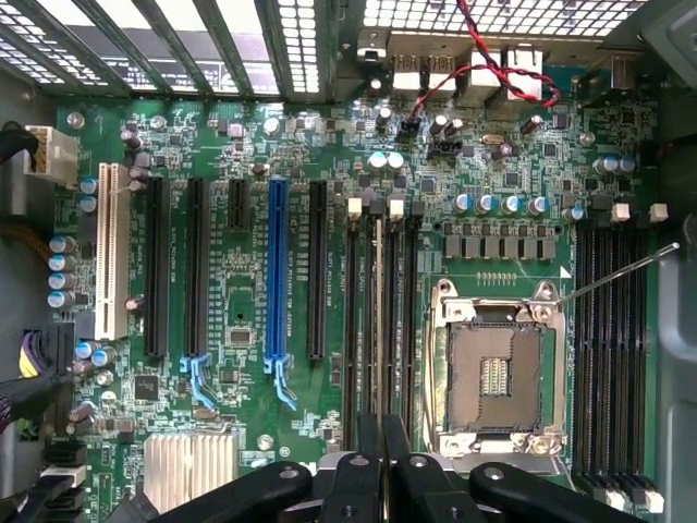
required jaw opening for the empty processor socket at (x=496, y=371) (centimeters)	4.9
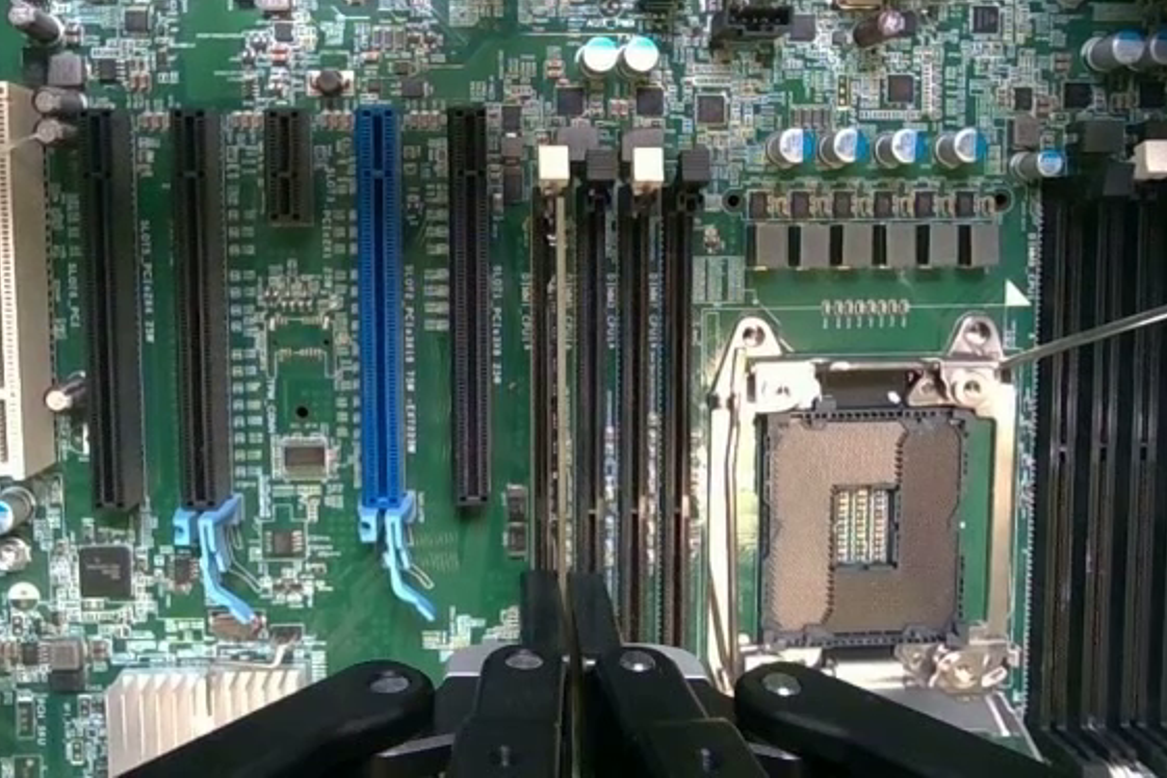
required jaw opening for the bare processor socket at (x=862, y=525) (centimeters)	4.9
